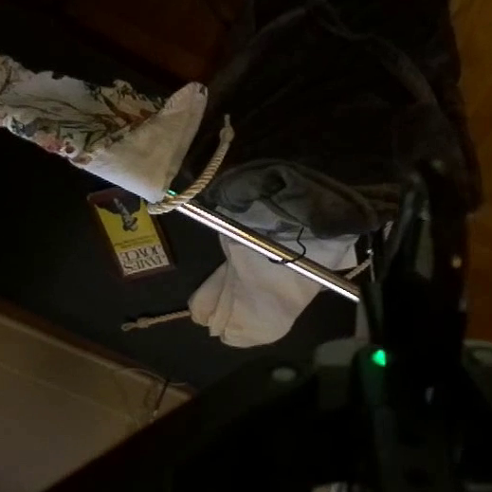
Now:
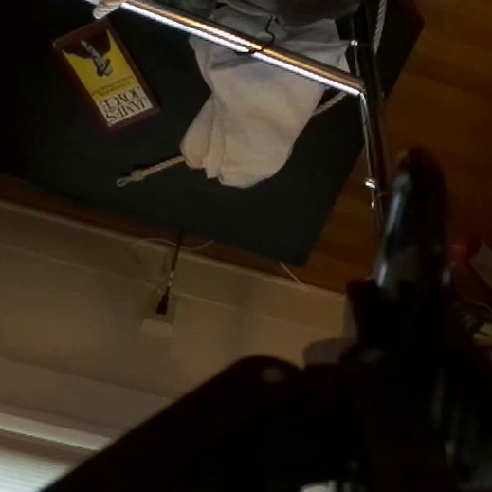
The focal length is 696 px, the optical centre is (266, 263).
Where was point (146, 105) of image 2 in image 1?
[163, 262]
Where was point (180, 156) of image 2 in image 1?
[187, 311]
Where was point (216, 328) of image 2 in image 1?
hidden
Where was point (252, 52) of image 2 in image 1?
[283, 261]
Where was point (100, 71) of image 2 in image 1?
[126, 227]
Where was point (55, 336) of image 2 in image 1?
[29, 463]
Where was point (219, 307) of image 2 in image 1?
hidden
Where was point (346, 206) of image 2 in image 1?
hidden
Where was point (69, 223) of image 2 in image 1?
[59, 344]
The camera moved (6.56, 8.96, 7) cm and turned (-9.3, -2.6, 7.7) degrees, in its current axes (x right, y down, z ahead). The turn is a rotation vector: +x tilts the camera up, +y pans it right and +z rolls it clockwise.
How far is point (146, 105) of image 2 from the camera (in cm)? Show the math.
Same point in image 1: (163, 262)
Lens distortion: small
Corrected for the turn = (163, 262) rotated by (9.3, 2.6, -7.7) degrees = (187, 161)
Disparity in y = 161 − 105 = 56 px
Pixels from centre = 161 − 263 = -102 px
Depth = (focal length × move down − pixels from centre × move ahead) ÷ disparity = (696 × 8.96 − (-102) × 7) ÷ 56 = (6236.16 − (-714)) ÷ 56 = 6950.16 ÷ 56 = 124.1 cm
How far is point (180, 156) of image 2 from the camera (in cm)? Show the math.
Same point in image 1: (187, 311)
Lens distortion: small
Corrected for the turn = (187, 311) rotated by (9.3, 2.6, -7.7) degrees = (218, 206)
Disparity in y = 206 − 156 = 50 px
Pixels from centre = 206 − 263 = -57 px
Depth = (focal length × move down − pixels from centre × move ahead) ÷ disparity = (696 × 8.96 − (-57) × 7) ÷ 50 = (6236.16 − (-399)) ÷ 50 = 6635.16 ÷ 50 = 132.7 cm
